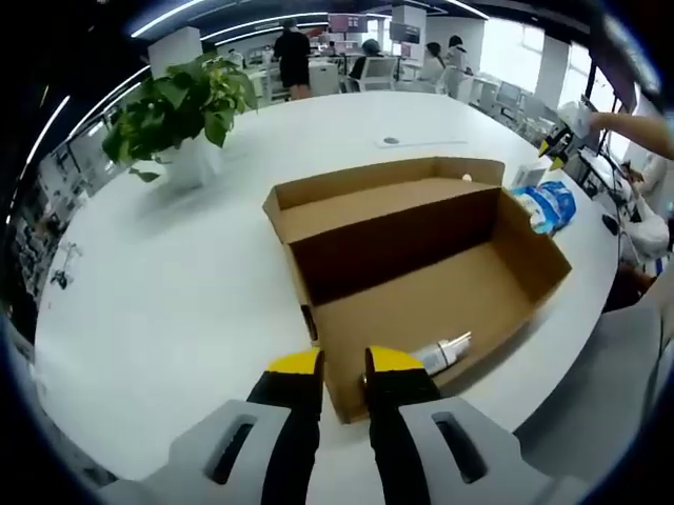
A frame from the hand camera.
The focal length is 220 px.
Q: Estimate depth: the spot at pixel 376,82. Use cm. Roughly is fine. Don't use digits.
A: Two hundred eleven centimetres.
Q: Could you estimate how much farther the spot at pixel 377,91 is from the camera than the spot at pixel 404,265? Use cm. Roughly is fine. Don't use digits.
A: One hundred ninety-three centimetres.
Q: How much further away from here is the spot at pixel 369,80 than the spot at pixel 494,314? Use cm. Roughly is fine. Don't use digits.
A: One hundred eighty-three centimetres.
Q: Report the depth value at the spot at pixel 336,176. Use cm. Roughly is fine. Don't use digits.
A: Thirty-four centimetres.
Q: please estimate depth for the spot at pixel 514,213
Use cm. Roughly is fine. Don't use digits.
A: Twenty-three centimetres.
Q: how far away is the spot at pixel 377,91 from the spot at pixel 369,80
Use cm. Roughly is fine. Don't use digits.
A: Twenty centimetres.
